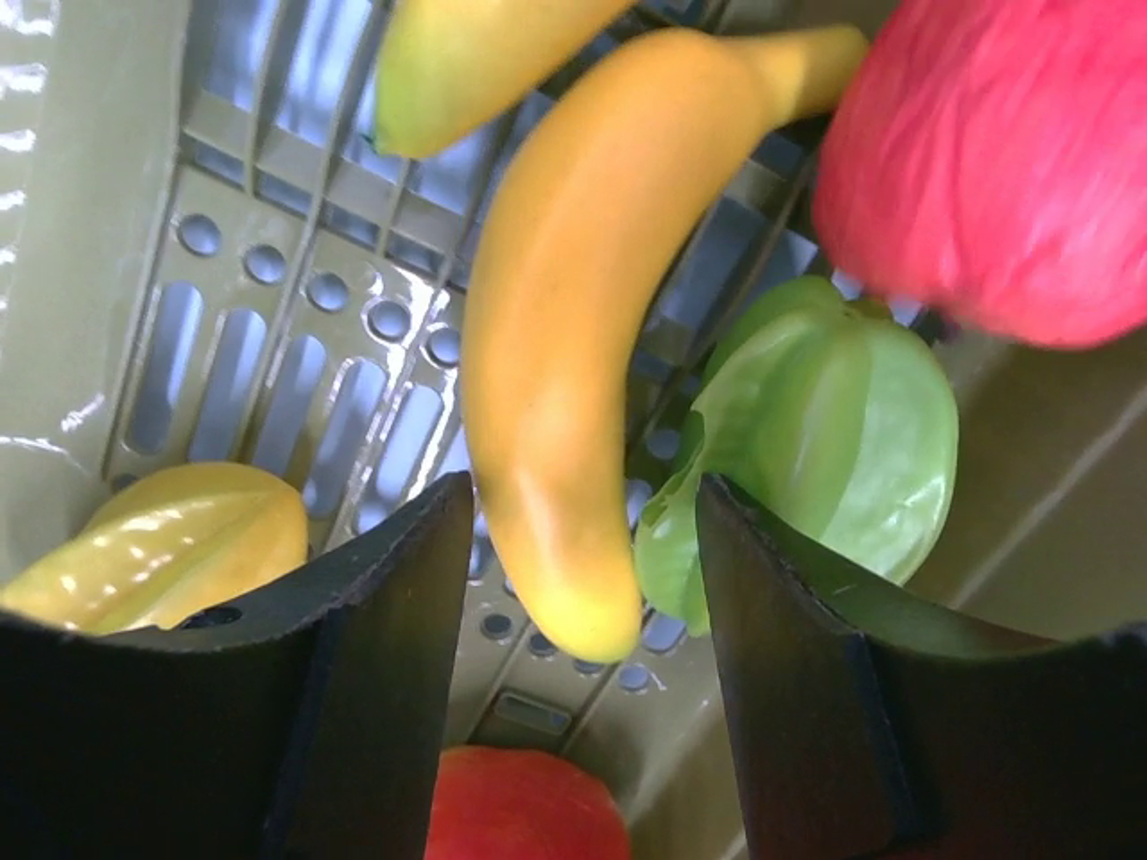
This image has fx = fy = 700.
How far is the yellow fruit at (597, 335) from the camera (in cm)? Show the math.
True size ≈ 12.1 cm
Opposite edges: (506, 571), (713, 38)
Size in the image = √((713 − 506)² + (571 − 38)²) = 572 px
Distance from the camera = focal length × true size / size in the image = 700 × 12.1 / 572 = 14.8 cm
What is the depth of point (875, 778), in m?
0.065
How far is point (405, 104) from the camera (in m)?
0.133
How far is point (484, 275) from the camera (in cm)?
14.6
